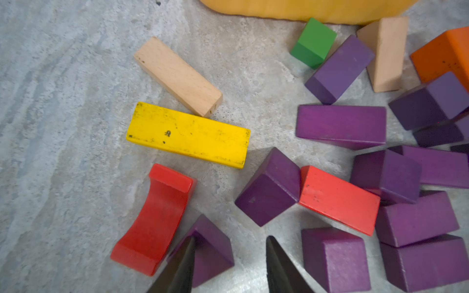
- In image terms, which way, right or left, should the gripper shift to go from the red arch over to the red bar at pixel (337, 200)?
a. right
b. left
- a. right
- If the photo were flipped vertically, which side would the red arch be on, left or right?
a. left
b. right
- a. left
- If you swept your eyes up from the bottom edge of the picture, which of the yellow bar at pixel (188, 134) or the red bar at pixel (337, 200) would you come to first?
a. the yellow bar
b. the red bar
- b. the red bar
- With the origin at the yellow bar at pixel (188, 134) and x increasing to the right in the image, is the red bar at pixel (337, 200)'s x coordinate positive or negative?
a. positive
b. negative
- a. positive
